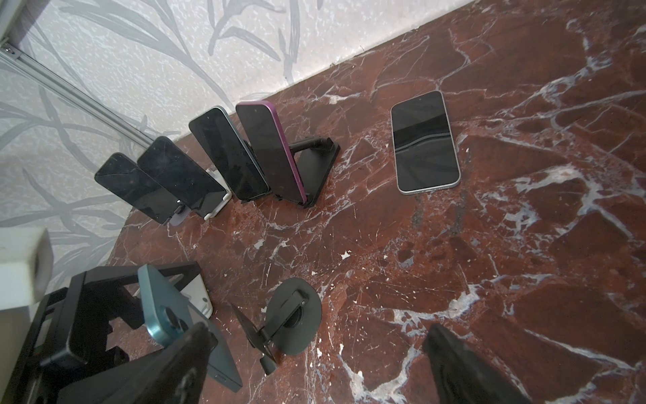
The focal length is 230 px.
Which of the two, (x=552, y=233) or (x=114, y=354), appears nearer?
(x=114, y=354)

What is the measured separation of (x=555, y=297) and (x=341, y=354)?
203mm

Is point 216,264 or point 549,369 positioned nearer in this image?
point 549,369

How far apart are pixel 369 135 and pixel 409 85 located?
0.334 ft

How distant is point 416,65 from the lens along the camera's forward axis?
1.251 feet

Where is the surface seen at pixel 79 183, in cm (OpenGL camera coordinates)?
(-68.8, 5.7, -66.5)

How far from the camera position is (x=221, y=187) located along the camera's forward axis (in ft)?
1.476

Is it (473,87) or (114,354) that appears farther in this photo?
(473,87)

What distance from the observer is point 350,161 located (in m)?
0.364

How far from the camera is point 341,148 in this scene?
1.260ft

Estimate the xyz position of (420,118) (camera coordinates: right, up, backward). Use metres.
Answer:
(0.150, 0.113, -0.322)

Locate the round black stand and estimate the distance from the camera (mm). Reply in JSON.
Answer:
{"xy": [296, 315], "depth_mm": 294}

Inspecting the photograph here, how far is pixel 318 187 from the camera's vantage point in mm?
363

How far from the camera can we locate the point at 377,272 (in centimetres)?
27.2

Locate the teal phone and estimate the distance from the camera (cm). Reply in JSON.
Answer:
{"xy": [164, 307], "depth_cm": 13.5}

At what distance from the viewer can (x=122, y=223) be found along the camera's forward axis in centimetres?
74.2

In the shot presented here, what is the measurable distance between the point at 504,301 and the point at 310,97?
449 mm

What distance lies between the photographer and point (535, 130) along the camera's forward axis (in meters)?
0.255

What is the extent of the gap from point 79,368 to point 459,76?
19.52 inches
